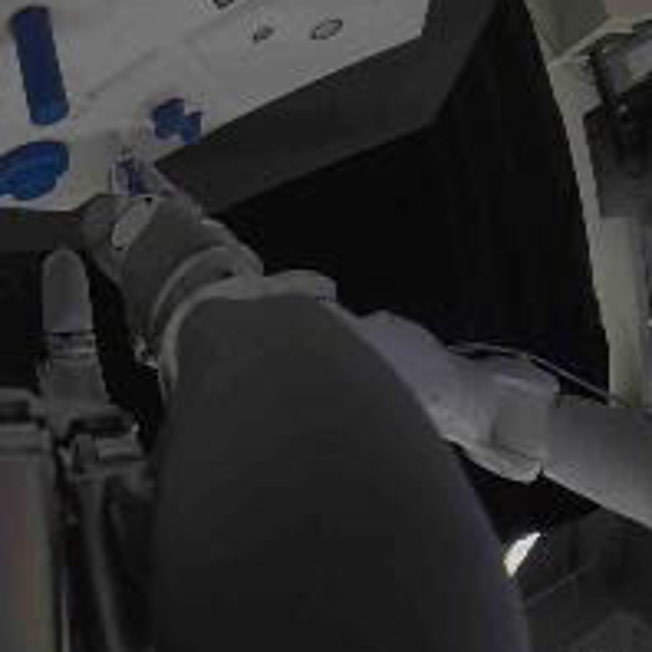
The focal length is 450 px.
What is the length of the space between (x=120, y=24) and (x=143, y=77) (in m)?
0.056

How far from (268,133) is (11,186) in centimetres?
29.4

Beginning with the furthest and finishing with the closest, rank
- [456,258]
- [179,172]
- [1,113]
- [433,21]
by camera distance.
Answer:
[456,258] > [179,172] > [433,21] > [1,113]

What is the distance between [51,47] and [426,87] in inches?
19.51

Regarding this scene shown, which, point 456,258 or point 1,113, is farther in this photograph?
point 456,258

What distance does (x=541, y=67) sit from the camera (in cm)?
138.2

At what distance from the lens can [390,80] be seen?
1.535 ft

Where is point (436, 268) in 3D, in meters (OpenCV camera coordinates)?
(0.359, -0.147, 1.450)

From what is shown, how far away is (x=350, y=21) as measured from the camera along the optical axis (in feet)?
0.960

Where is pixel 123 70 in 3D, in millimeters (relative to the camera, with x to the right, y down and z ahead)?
(-112, -125, 228)

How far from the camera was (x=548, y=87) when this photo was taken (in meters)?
1.391

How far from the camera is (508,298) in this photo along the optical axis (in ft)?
4.924

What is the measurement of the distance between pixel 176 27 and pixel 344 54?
168mm

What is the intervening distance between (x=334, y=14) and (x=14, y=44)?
0.647ft

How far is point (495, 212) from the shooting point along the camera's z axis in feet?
4.807

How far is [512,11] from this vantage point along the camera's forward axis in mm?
1351

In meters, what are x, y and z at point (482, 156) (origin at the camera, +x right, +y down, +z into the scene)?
(0.533, -0.438, 1.441)

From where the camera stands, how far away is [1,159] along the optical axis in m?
0.238

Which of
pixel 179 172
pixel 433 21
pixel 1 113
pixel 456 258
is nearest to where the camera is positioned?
pixel 1 113

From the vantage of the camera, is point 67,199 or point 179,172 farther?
point 179,172

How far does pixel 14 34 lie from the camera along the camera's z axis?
12.9 centimetres

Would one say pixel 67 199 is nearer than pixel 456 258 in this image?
Yes

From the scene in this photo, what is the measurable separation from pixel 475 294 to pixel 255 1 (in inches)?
55.14
